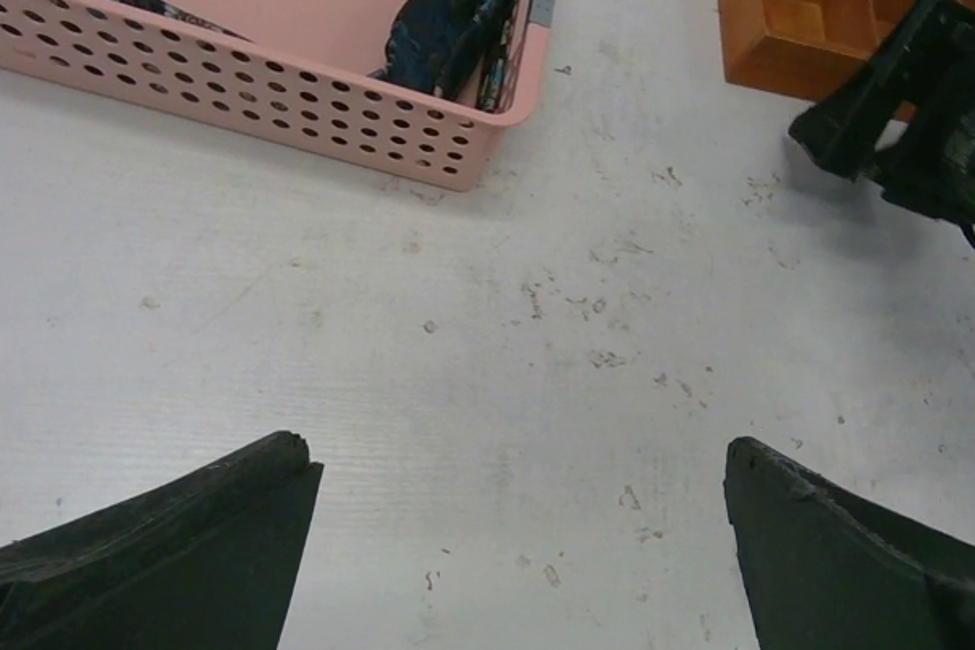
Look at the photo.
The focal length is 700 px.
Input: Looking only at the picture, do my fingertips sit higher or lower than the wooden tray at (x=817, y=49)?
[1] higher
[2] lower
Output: 2
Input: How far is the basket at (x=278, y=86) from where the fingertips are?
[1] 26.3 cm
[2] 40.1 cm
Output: 1
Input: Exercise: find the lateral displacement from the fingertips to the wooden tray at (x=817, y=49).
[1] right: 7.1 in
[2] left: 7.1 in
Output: 1
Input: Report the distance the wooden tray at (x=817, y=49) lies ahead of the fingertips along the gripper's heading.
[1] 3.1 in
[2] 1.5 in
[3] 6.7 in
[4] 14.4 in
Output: 4
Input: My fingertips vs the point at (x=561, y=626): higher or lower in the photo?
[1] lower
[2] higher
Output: 2
